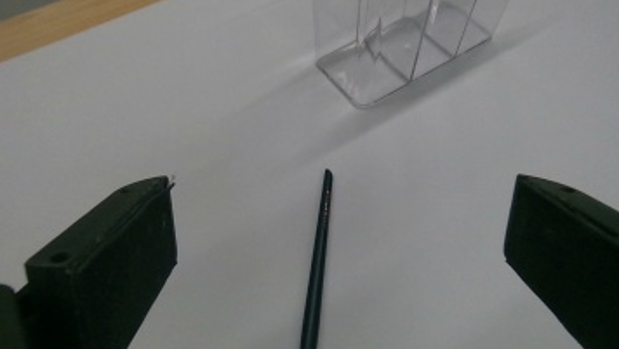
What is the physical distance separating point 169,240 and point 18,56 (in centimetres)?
32.1

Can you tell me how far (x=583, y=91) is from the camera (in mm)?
255

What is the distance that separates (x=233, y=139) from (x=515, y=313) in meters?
0.187

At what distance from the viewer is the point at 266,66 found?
0.282 metres

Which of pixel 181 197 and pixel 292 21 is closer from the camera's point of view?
pixel 181 197

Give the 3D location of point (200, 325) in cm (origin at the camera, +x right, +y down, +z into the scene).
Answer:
(-5.5, 7.7, 19.1)

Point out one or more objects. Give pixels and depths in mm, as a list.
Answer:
- dark green pencil (317, 266): 201 mm
- organiser (411, 32): 219 mm

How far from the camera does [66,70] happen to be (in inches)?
11.52

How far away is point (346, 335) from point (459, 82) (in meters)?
0.185

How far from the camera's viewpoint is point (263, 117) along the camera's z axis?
0.846 ft

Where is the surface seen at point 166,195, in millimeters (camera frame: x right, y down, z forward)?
(-34, 5, 88)

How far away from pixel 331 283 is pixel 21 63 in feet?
1.001

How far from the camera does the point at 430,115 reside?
9.89 inches

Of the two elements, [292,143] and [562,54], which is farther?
[562,54]

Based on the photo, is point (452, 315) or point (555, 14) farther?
point (555, 14)

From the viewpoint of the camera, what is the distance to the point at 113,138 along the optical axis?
25.5 cm

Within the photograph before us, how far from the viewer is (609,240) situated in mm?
69

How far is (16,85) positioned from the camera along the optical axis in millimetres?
287
